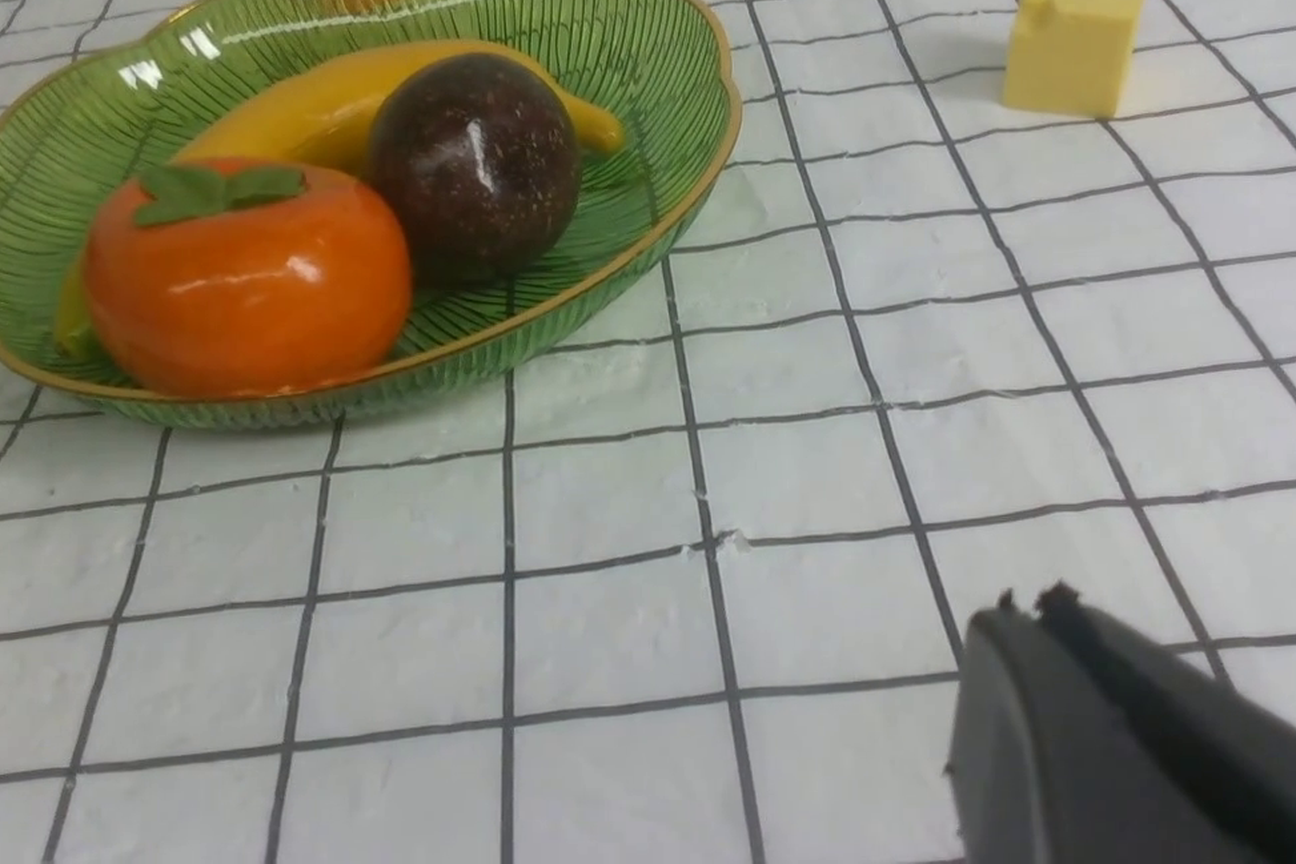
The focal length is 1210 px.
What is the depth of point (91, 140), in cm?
42.0
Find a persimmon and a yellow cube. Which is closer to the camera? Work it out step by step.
Persimmon: at (248, 260), depth ≈ 28.6 cm
Yellow cube: at (1082, 0), depth ≈ 36.4 cm
Compare the depths: 28.6 < 36.4
Closer: persimmon
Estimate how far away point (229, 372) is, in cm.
29.1
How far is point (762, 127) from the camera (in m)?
0.408
